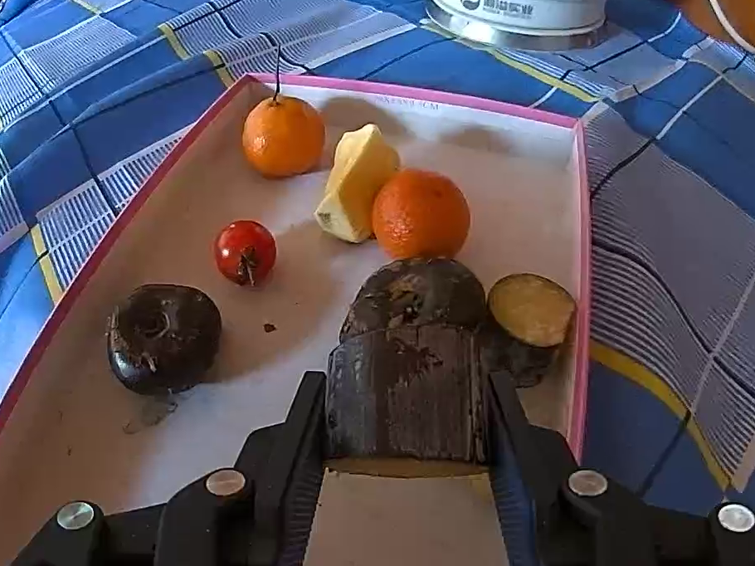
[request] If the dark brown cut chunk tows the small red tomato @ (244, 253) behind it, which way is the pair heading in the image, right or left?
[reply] right
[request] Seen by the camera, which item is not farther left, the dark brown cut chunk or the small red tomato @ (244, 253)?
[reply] the dark brown cut chunk
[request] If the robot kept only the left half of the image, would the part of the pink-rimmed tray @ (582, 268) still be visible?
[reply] no
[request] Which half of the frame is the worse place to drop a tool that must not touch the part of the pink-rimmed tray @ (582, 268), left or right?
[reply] right
